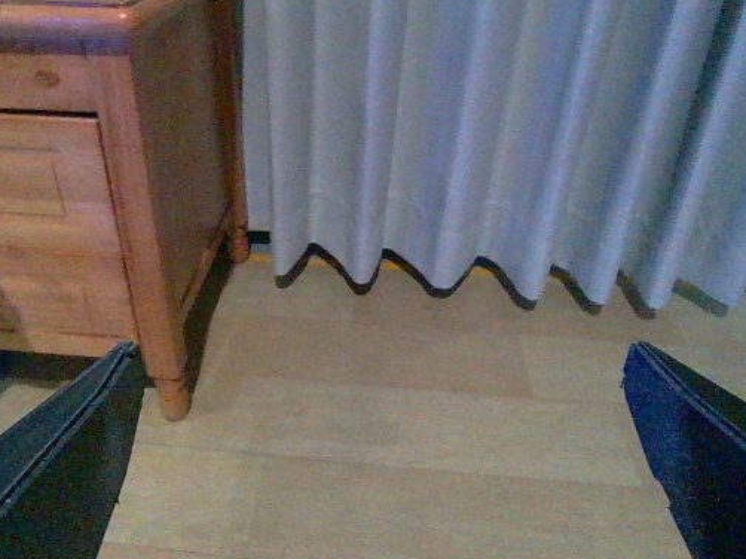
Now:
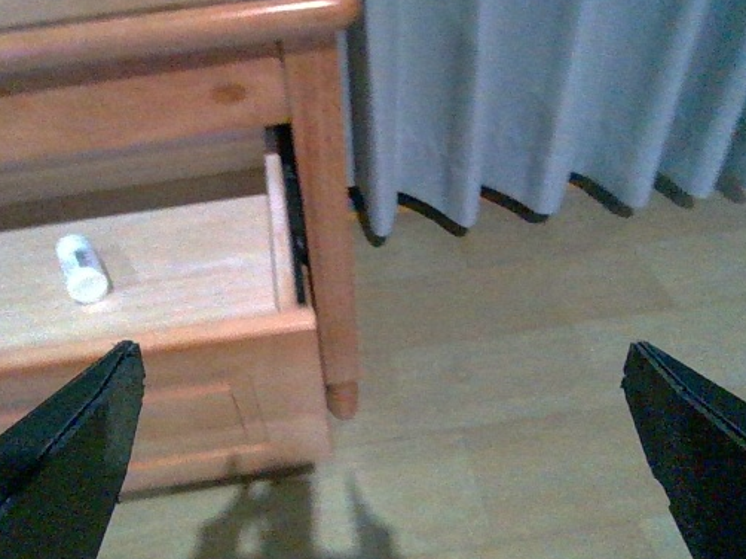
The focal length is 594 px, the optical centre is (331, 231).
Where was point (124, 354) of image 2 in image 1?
on the gripper
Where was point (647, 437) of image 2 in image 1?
on the gripper
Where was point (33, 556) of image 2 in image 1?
on the gripper
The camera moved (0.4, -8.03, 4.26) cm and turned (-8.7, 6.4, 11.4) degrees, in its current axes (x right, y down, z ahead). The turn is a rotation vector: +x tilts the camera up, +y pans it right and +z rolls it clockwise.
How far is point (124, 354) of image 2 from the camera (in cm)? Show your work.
In image 1: it moves with the camera, so can't triangulate
Depth by eye ≈ 9.4 cm
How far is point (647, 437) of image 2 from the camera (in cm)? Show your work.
In image 1: it moves with the camera, so can't triangulate
Depth by eye ≈ 9.5 cm
